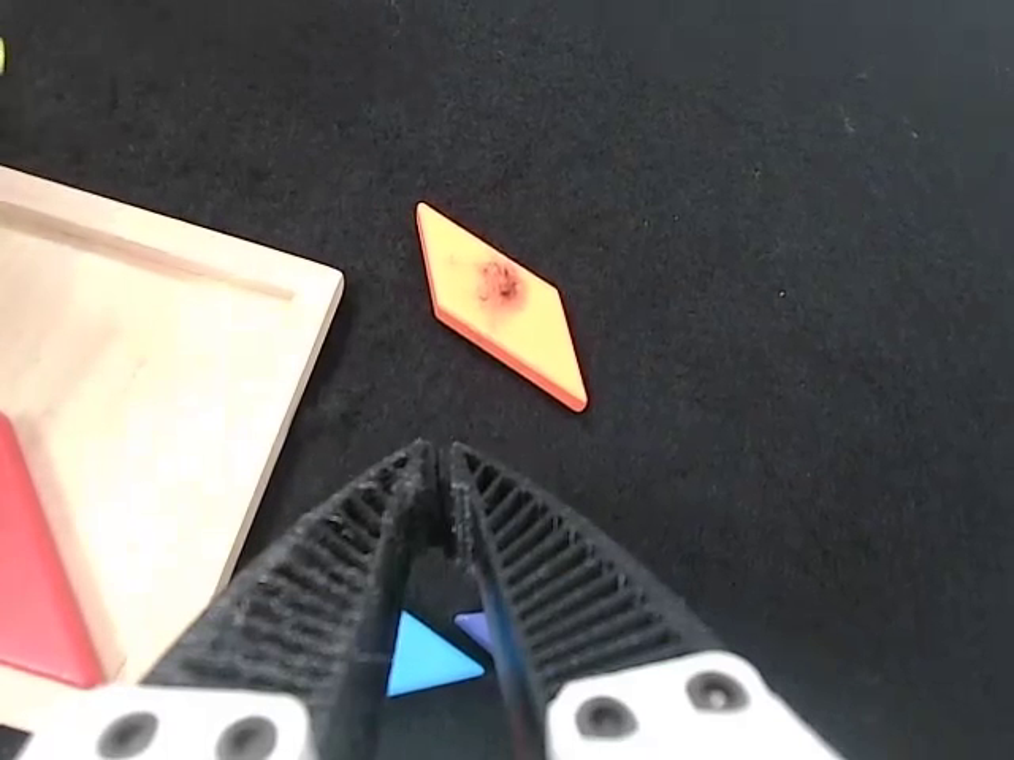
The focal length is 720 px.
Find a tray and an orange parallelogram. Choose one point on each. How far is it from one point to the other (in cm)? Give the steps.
Tray: at (159, 395), depth ≈ 18.0 cm
Orange parallelogram: at (504, 301), depth ≈ 19.9 cm
Gap in the image plane ≈ 9.0 cm
Depth gap = 19.9 - 18.0 = 1.9 cm
Total distance = √(gap in the image plane² + depth gap²) = √(9.0² + 1.9²) = 9.2 cm
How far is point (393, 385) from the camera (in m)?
0.19
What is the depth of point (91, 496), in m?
0.17
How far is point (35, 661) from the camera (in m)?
0.15
